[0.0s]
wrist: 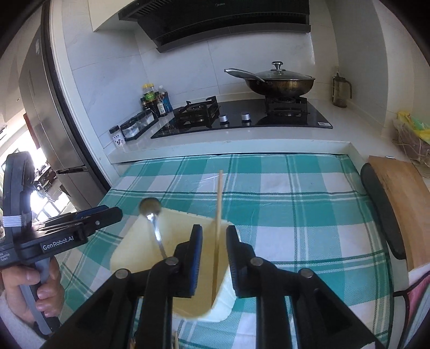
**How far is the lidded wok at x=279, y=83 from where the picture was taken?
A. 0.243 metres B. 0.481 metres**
B.

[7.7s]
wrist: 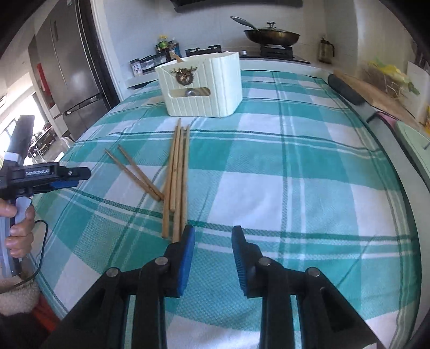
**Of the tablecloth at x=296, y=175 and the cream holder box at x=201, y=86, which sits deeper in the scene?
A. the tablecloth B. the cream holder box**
B.

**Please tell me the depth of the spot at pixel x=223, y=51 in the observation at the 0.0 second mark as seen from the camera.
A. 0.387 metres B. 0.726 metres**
B.

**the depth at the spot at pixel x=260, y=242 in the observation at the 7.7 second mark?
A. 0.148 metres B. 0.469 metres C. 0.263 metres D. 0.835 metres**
A.

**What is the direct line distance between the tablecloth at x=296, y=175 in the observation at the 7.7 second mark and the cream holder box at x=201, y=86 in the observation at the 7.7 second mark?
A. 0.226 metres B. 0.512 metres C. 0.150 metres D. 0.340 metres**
A.

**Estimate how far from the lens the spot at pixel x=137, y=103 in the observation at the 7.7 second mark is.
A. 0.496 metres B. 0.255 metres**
A.

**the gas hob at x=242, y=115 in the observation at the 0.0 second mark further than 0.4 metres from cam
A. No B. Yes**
B.

